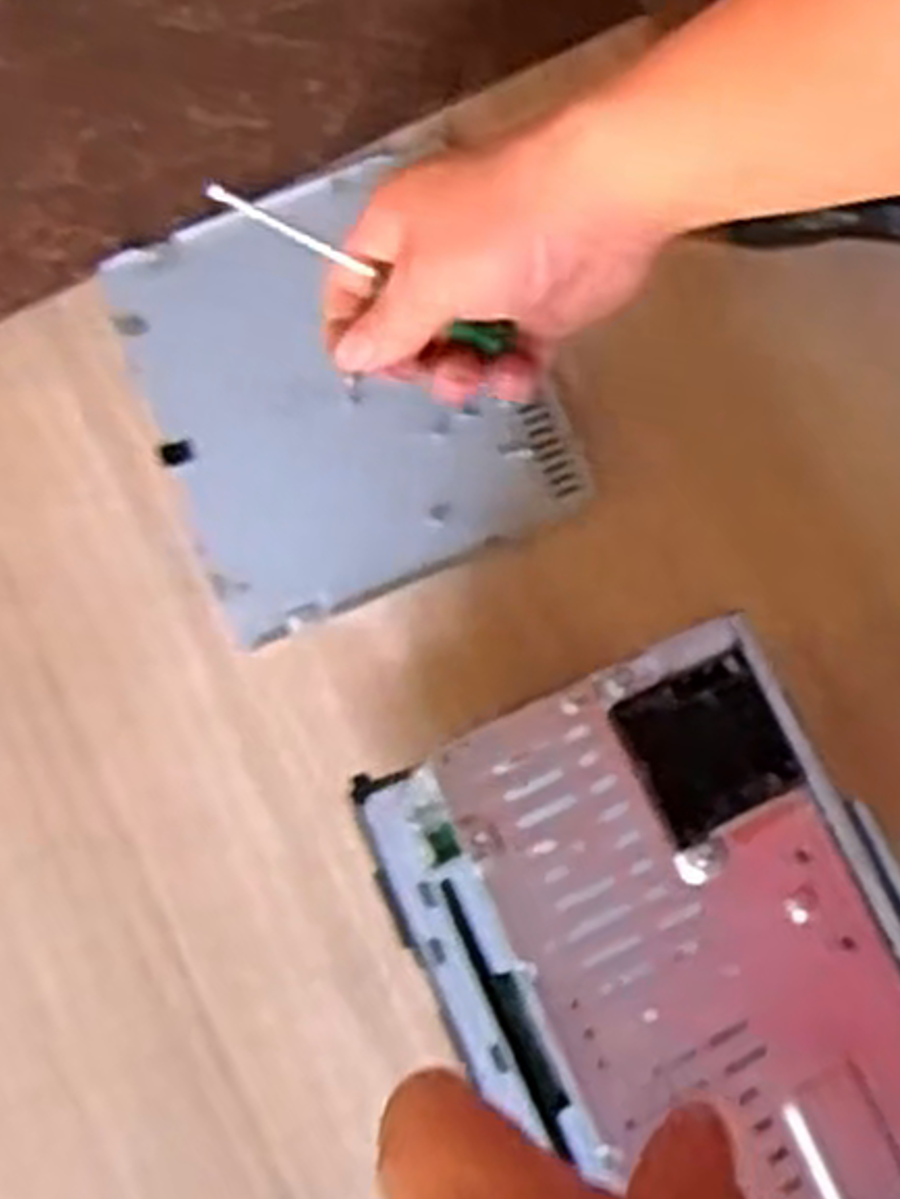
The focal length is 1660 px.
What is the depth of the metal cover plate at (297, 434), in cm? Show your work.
Endpoints: (286, 188), (446, 571)
Real span ≈ 16.9 cm
Span in the image = sqrt((446 - 286)^2 + (571 - 188)^2) = 415 px
Distance from the camera = focal length * real span / span in the image = 1660 * 16.9 / 415 = 67.6 cm
